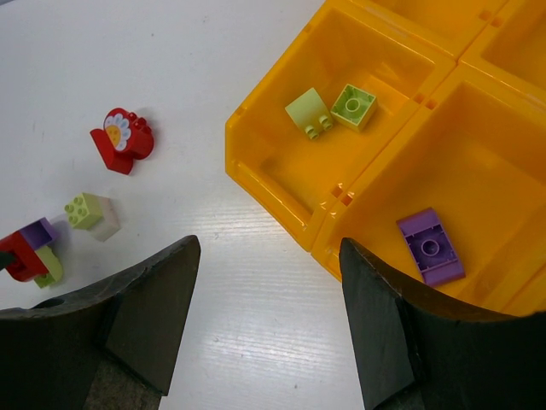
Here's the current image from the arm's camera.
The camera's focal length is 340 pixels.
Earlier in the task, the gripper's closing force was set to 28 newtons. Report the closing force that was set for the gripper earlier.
The closing force was set to 28 newtons.
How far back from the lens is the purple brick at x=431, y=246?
10.4 inches
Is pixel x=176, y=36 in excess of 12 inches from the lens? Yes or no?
Yes
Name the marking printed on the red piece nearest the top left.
a white flower with a yellow centre
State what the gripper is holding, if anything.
nothing
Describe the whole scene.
Yellow-orange bins sit on a pale table, with two light green toy bricks in one compartment and a purple brick in another. More toy bricks in red, green, white and purple lie on the table to the left. The two black gripper fingers are open at the bottom of the view.
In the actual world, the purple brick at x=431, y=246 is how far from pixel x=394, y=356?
8.3 inches
